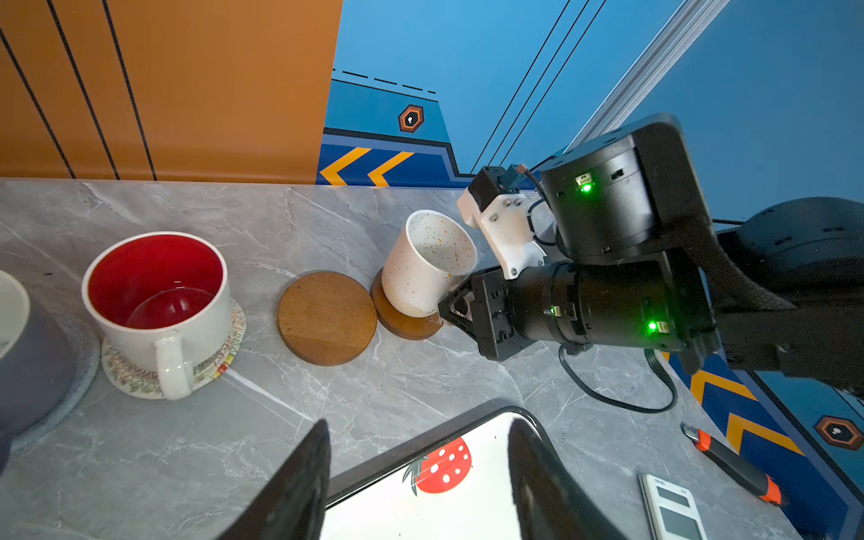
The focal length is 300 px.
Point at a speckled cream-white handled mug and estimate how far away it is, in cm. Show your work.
Position in the image: (421, 287)
Edges: (397, 239), (452, 289)
Apparent size = sqrt((452 - 397)^2 + (289 - 239)^2) = 74 px
Actual size ≈ 7.7 cm
Depth = focal length * actual size / apparent size = 300 * 7.7 / 74 = 31.2 cm
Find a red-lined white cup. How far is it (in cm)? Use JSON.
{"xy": [154, 287], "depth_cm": 27.3}
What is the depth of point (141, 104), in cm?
32.7
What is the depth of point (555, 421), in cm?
39.6
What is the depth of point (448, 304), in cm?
32.2
